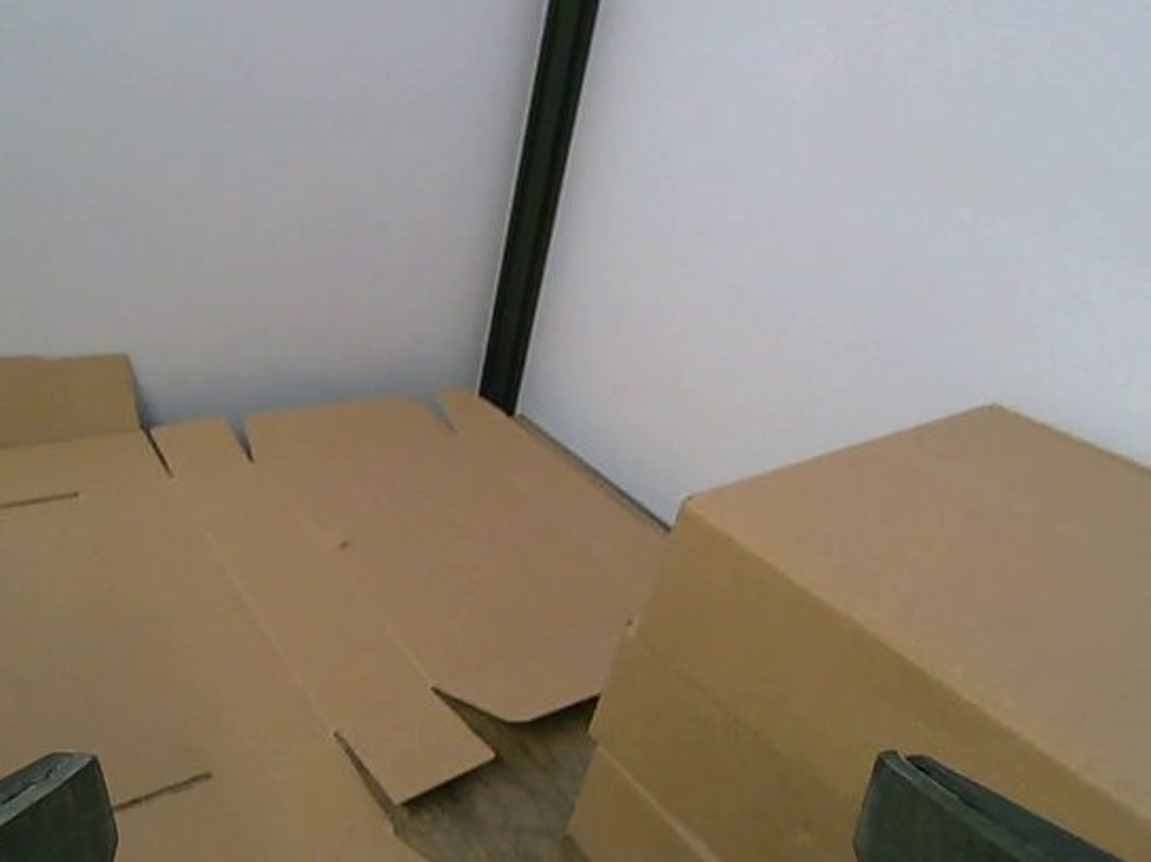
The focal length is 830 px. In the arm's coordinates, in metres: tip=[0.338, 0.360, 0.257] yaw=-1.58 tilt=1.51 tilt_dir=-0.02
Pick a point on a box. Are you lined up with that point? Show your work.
Box: pixel (928, 590)
Spot straight below the gripper: below the image
Gap right in the image ≈ 0.149 m
Gap up in the image ≈ 0.147 m
Image right, in the arm's axes = (cos(yaw), sin(yaw)) = (cos(-1.58), sin(-1.58)) = (-0.009, -1.000)
Image up, in the arm's axes = (-sin(yaw), cos(yaw)) = (1.000, -0.009)
Move = gap right * image right + gap up * image up = 0.149 * (-0.009, -1.000) + 0.147 * (1.000, -0.009) = (0.146, -0.150) m
New position = tip + move = (0.338, 0.360) + (0.146, -0.150) = (0.484, 0.210) m
Distance to move = sqrt(0.146^2 + (-0.150)^2) = 0.209 m
Lined up (within 0.02 m)? 0.209 >= 0.02, so no
